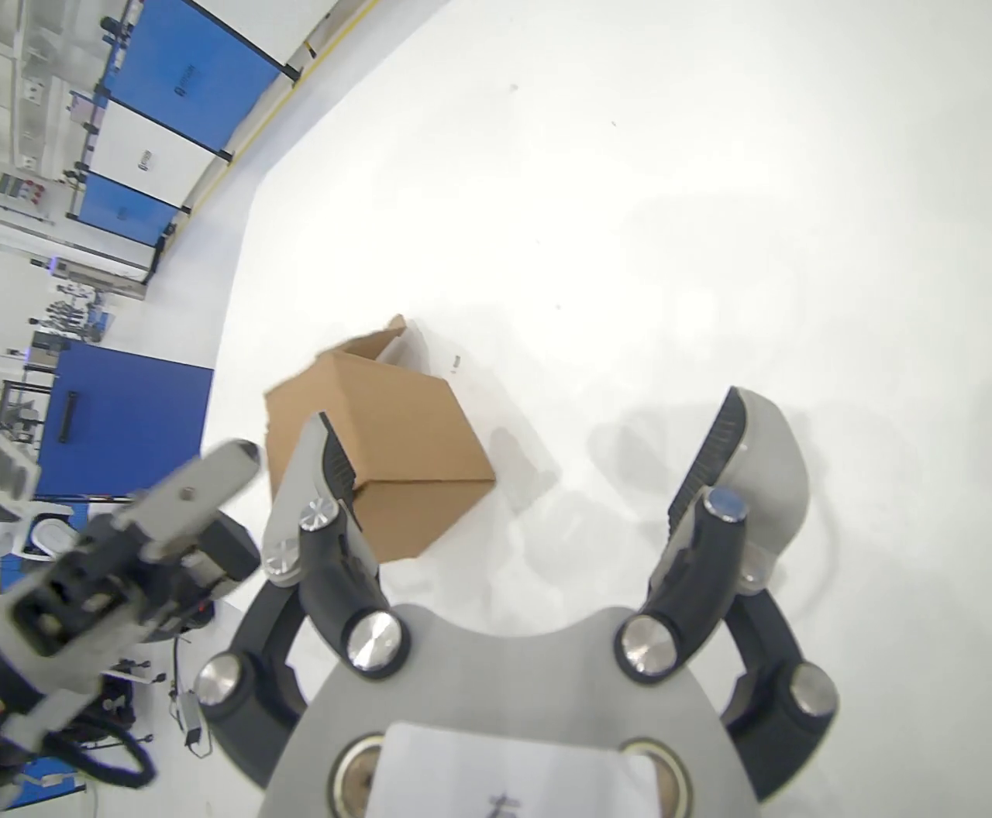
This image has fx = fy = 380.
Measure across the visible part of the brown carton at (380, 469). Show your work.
Real size ≈ 11.3 cm
Edge pixels: (309, 366), (430, 541)
Size in the image = √((430 − 309)² + (541 − 366)²) = 213 px
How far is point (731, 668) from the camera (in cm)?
13.2
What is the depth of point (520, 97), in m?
0.258
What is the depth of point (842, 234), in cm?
13.8
